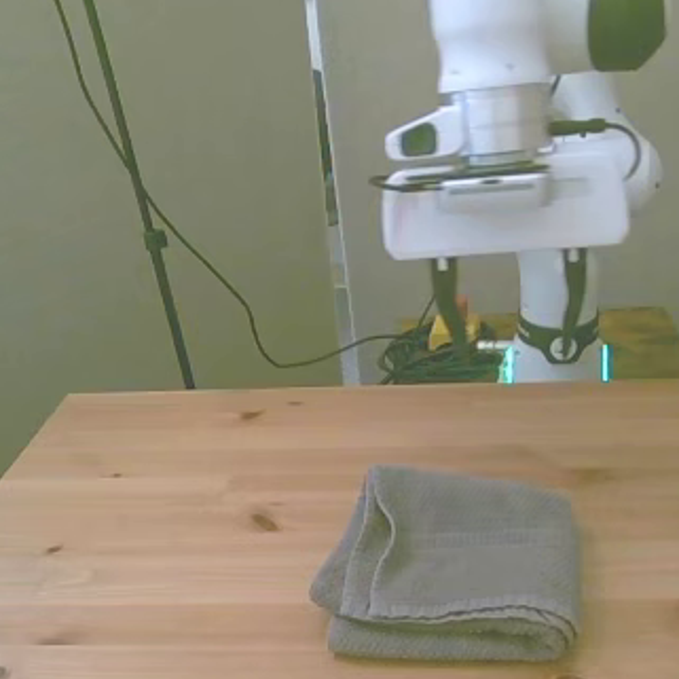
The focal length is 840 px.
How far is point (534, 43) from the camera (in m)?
0.617
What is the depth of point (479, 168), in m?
0.653
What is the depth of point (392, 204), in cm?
68.1
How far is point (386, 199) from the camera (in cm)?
68.0
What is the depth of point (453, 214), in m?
0.680
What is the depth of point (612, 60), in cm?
67.3
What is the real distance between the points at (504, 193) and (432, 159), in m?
0.064
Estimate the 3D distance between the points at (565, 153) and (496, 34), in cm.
10.1
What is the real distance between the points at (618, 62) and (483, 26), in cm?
13.7
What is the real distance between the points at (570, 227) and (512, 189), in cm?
5.5
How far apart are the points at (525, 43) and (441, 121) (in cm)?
8.2
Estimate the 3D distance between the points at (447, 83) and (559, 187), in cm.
11.7
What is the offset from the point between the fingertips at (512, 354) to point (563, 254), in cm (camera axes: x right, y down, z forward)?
3.7, -7.6, -5.3
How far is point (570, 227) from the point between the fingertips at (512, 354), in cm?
12.3
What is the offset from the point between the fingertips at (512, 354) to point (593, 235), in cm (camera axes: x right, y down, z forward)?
5.8, -8.7, -6.9
